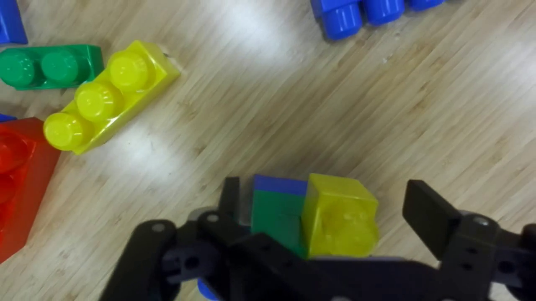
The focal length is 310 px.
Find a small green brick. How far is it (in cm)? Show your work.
Location: (50, 67)
Edges: (50, 46), (52, 88)
Span in pixels = √((52 - 50)² + (88 - 46)²) = 42 px
Real span ≈ 3.1 cm
Distance = focal length × real span / span in pixels = 310 × 3.1 / 42 = 22.9 cm
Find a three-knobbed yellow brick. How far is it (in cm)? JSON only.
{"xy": [113, 100], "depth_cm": 20.7}
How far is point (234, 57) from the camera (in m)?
0.249
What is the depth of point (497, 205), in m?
0.286
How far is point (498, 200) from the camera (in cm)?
28.5
